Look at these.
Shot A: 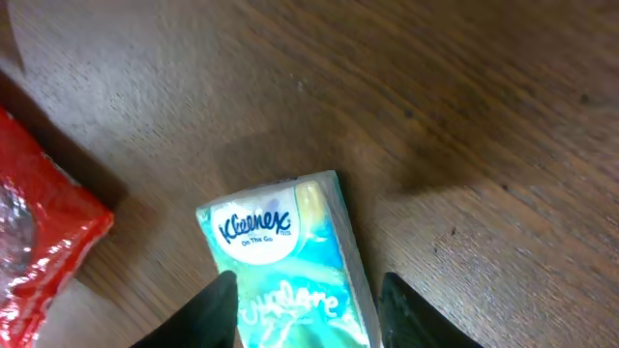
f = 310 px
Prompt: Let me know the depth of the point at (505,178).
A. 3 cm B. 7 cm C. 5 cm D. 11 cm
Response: D. 11 cm

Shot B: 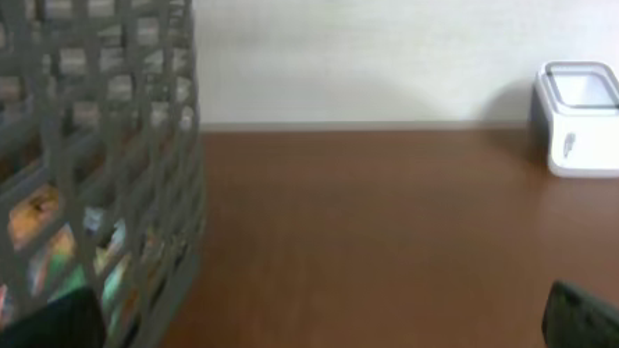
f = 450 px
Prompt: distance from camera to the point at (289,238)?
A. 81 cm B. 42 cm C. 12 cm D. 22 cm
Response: B. 42 cm

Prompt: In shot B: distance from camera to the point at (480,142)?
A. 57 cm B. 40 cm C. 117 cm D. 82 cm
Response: A. 57 cm

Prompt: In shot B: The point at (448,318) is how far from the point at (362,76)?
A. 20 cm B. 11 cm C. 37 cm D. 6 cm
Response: C. 37 cm

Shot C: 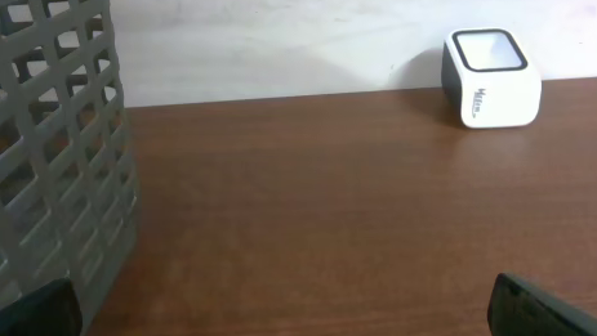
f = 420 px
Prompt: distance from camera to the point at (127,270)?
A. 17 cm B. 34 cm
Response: B. 34 cm

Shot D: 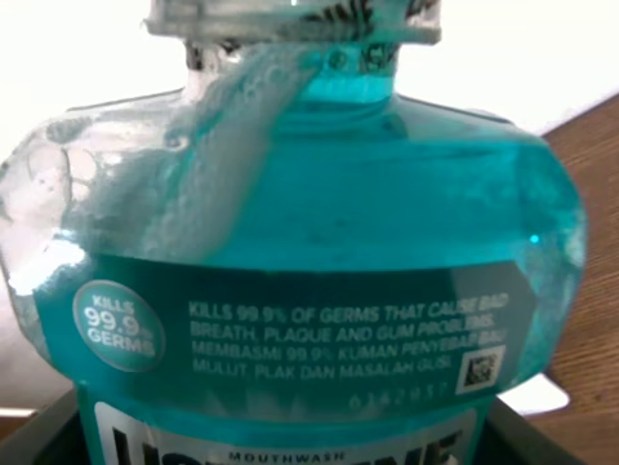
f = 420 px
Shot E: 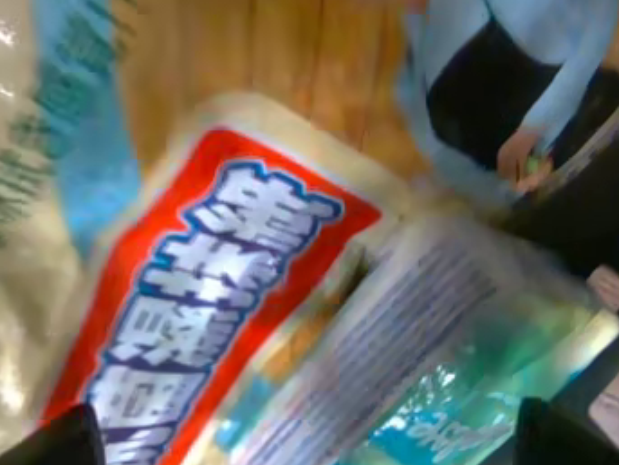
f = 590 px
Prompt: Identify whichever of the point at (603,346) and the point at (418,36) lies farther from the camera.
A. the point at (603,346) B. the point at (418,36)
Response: A. the point at (603,346)

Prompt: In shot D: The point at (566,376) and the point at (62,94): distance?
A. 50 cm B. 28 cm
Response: B. 28 cm

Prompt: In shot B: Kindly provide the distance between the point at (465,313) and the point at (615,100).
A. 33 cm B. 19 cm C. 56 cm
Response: A. 33 cm

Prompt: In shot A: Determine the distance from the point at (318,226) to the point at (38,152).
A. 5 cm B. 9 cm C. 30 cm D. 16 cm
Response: D. 16 cm

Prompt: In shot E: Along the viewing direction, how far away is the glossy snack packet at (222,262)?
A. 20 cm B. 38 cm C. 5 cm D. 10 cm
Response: D. 10 cm

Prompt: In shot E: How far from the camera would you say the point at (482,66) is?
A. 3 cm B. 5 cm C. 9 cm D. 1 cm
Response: C. 9 cm

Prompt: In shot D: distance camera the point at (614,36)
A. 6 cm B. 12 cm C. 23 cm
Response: C. 23 cm

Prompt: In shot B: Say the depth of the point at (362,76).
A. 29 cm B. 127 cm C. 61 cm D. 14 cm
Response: C. 61 cm

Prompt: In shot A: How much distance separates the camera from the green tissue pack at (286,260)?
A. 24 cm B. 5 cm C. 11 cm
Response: C. 11 cm

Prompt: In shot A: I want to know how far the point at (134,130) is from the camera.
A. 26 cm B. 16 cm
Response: B. 16 cm

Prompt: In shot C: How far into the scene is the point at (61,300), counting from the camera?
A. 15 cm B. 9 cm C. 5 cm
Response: B. 9 cm

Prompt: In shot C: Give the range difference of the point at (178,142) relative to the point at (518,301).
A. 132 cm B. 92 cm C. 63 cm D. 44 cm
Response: D. 44 cm

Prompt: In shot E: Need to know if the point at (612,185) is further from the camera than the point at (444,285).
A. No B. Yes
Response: B. Yes

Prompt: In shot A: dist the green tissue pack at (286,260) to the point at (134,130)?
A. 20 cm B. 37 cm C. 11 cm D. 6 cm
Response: C. 11 cm

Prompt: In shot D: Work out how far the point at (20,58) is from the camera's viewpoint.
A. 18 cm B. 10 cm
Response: A. 18 cm

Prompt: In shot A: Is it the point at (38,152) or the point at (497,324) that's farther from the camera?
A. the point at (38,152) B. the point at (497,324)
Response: A. the point at (38,152)

